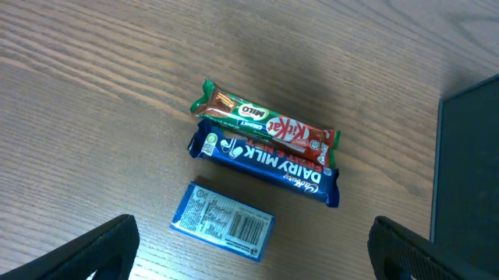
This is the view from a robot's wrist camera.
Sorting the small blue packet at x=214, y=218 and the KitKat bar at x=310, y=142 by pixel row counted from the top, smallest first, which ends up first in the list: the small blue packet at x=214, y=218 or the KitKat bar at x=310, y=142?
The KitKat bar

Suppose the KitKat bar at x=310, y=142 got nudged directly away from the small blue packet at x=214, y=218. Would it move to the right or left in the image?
Right

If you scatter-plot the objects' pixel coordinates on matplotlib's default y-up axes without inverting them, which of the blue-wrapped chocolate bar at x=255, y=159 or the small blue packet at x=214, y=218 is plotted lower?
The blue-wrapped chocolate bar

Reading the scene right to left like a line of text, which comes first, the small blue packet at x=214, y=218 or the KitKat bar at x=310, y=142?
The KitKat bar

